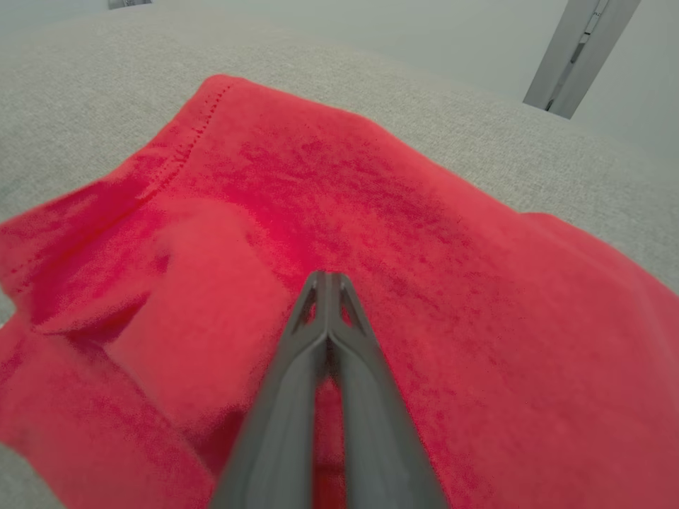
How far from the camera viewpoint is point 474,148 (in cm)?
23.0

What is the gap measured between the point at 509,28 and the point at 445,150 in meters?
0.429

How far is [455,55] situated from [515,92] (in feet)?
0.368

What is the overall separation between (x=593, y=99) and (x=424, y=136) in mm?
433

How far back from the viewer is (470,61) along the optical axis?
0.564 metres

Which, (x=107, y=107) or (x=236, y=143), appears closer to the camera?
(x=236, y=143)

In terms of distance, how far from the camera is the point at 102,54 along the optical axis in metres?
0.294

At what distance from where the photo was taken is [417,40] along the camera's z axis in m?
0.586

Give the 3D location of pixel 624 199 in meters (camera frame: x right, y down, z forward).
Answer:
(0.166, -0.032, 0.211)

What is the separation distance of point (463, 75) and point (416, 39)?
9.9 cm

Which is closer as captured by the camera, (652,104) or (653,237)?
(653,237)

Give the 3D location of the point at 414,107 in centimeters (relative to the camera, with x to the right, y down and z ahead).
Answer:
(5.6, -11.0, 26.4)

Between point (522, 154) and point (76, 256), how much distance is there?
248 mm

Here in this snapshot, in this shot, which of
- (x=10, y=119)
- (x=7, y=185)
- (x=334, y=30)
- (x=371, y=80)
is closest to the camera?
(x=7, y=185)

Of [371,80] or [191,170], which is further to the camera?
[371,80]

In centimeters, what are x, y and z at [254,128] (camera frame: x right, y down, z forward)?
(-3.3, -4.9, 13.4)

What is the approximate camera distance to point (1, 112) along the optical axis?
0.728 ft

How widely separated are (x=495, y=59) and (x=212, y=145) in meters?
0.563

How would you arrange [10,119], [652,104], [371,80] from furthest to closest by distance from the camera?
[652,104], [371,80], [10,119]

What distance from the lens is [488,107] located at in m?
0.282

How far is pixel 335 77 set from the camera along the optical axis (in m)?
0.293

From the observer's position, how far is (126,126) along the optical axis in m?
0.216

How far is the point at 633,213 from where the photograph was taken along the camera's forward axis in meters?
0.202
